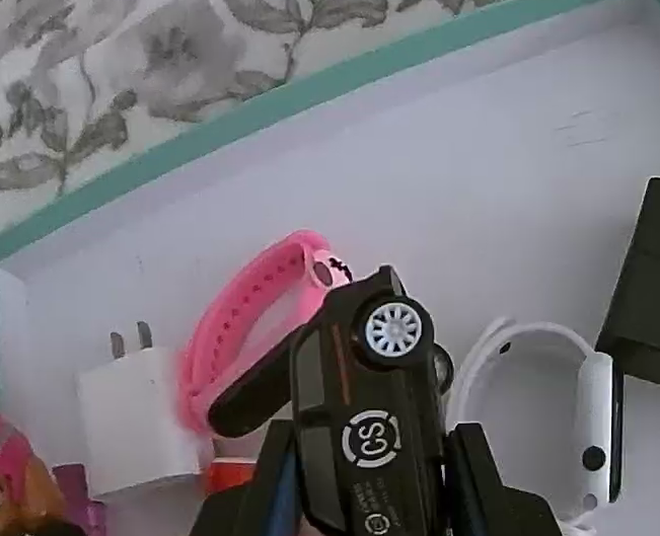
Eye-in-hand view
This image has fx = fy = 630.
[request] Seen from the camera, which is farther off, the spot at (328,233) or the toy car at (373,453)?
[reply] spot at (328,233)
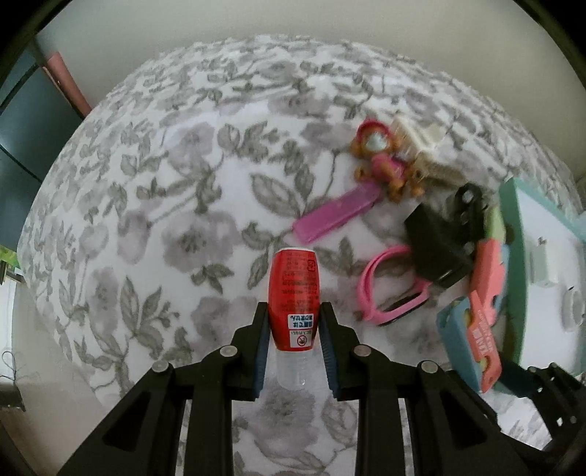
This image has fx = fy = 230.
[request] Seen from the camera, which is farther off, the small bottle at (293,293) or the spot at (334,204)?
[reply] spot at (334,204)
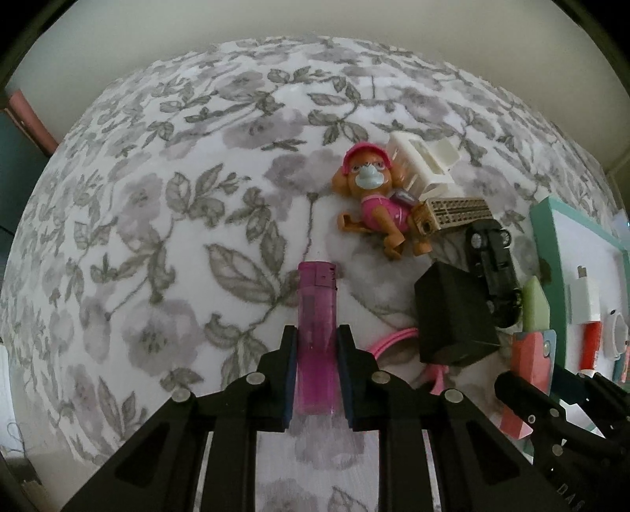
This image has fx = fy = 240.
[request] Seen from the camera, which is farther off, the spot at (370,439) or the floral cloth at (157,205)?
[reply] floral cloth at (157,205)
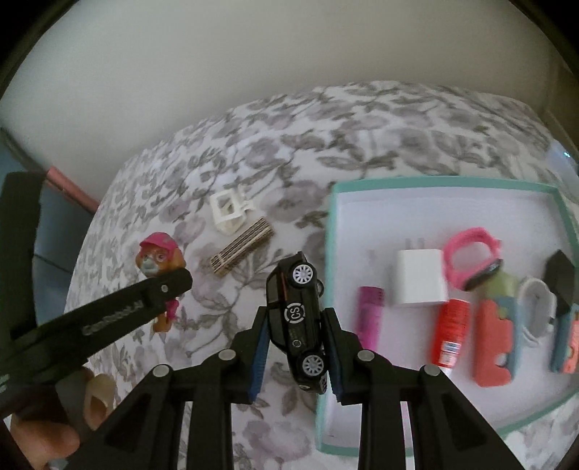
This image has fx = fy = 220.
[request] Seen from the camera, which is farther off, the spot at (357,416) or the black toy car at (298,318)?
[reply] spot at (357,416)
